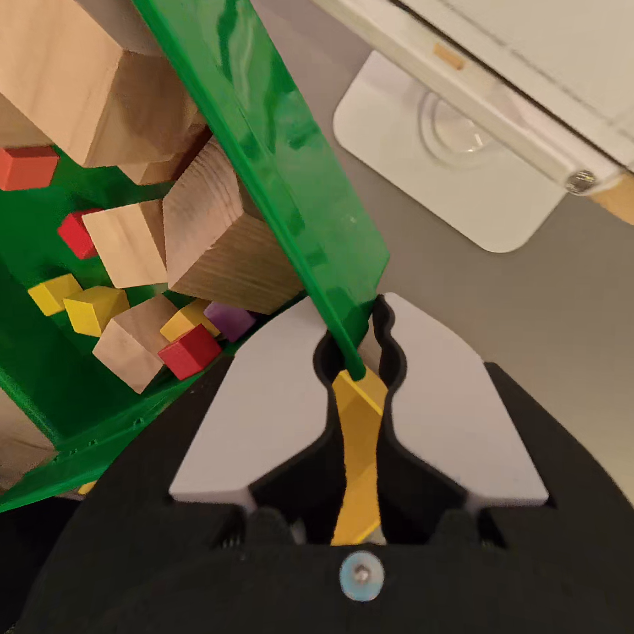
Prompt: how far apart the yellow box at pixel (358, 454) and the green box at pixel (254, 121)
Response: Roughly 36.4 centimeters in a straight line.

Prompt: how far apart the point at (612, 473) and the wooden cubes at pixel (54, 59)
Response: Roughly 47.4 centimeters in a straight line.

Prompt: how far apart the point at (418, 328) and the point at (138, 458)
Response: Roughly 7.2 centimeters in a straight line.

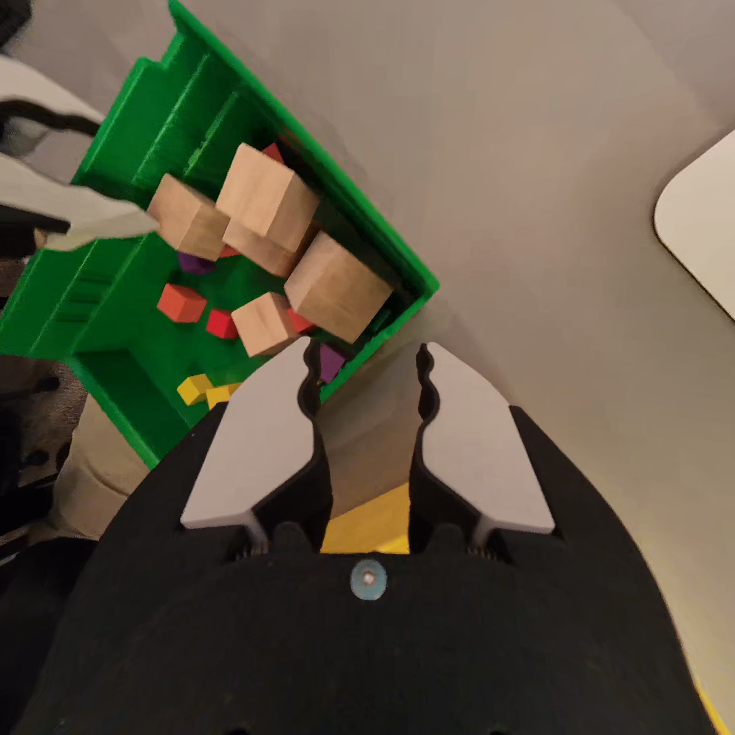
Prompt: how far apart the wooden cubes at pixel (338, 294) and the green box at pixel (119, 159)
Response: Roughly 16.6 centimeters in a straight line.

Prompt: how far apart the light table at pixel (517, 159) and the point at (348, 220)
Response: Roughly 12.9 centimeters in a straight line.

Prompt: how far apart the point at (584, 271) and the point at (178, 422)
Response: Roughly 38.4 centimeters in a straight line.

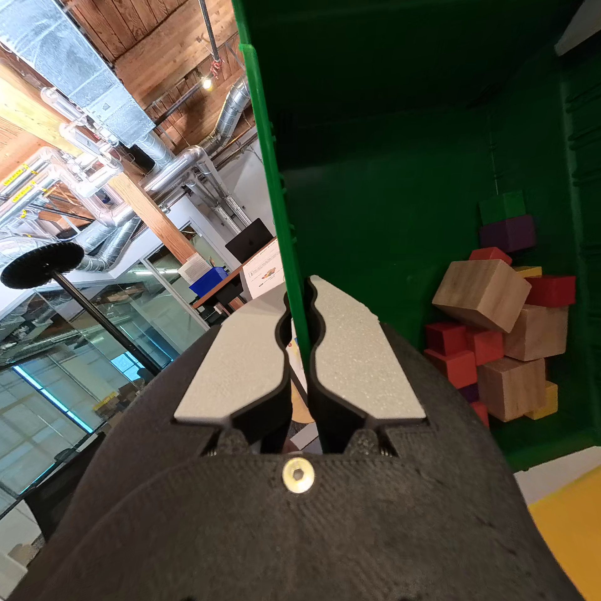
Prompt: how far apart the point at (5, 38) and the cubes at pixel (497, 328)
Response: Roughly 215.5 centimeters in a straight line.

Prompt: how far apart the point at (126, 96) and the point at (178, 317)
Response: Roughly 345.5 centimeters in a straight line.

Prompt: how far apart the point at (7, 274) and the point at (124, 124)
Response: Roughly 139.0 centimeters in a straight line.

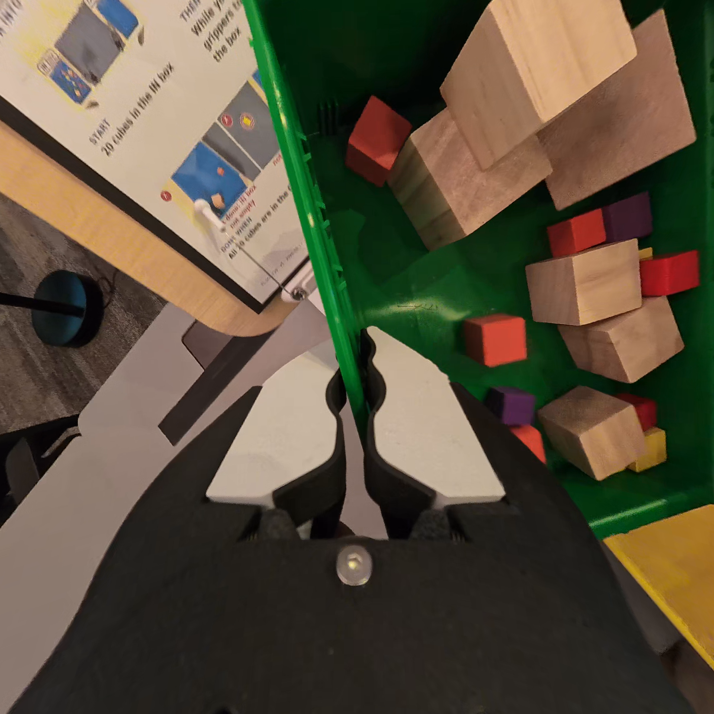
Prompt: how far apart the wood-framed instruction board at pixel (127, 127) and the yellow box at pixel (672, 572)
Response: Roughly 60.5 centimeters in a straight line.

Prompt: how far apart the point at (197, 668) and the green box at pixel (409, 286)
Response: Roughly 17.7 centimeters in a straight line.

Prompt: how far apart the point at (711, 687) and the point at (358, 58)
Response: Roughly 66.8 centimeters in a straight line.

